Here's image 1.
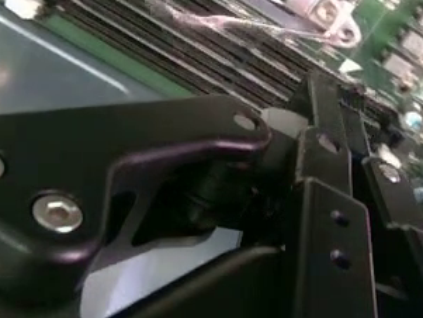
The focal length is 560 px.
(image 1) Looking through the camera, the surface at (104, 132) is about 3.6 inches away.
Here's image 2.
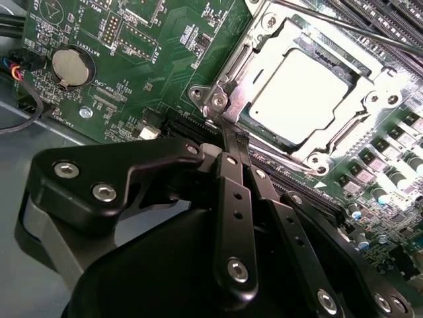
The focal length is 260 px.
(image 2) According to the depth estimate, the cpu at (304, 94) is 5.5 inches from the camera.
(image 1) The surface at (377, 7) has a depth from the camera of 7.8 inches.
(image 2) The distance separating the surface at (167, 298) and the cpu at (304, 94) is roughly 4.7 inches.
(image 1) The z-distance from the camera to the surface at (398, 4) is 7.7 inches.
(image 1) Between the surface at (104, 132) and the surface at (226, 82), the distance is 5.4 inches.
